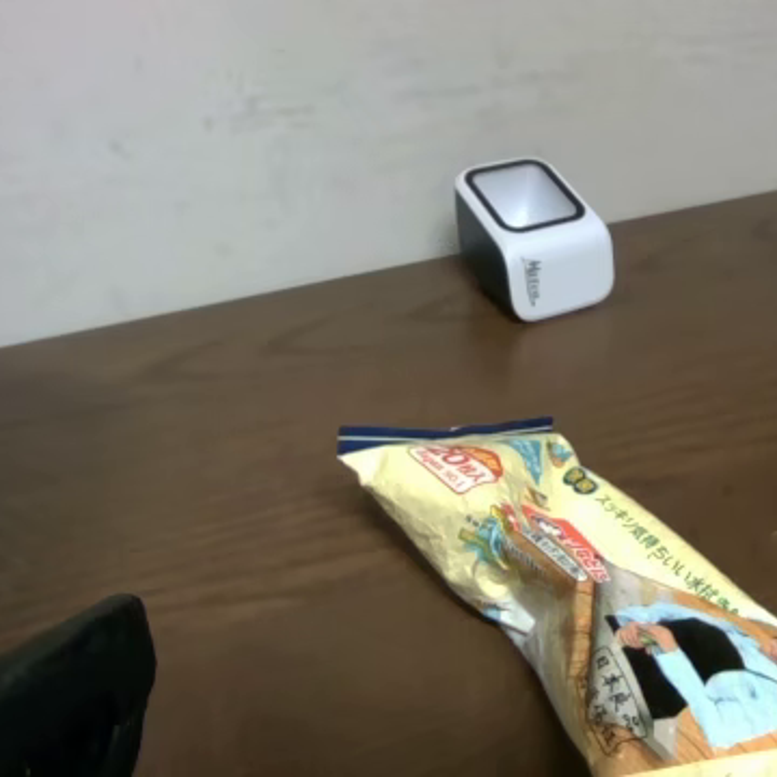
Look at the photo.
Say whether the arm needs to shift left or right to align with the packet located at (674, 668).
right

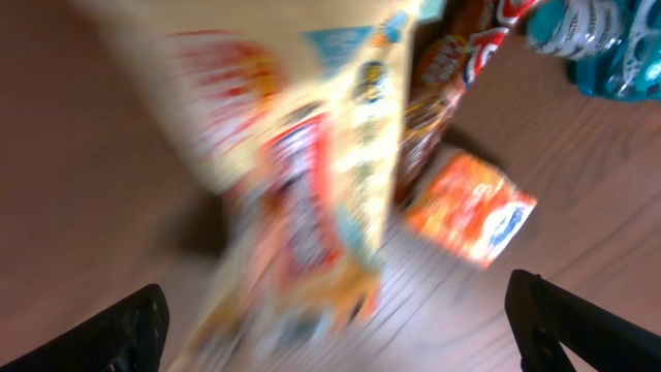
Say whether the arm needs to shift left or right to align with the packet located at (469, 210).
right

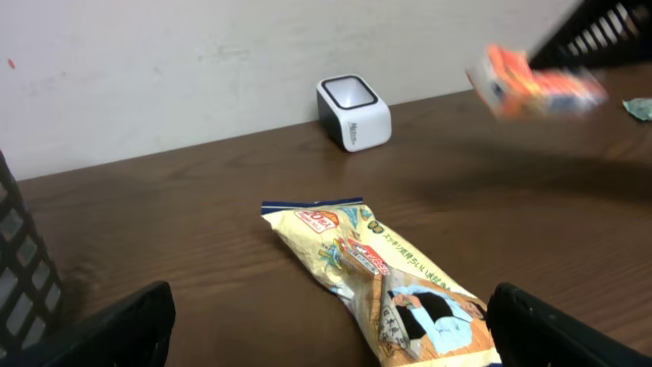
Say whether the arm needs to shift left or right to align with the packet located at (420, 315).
right

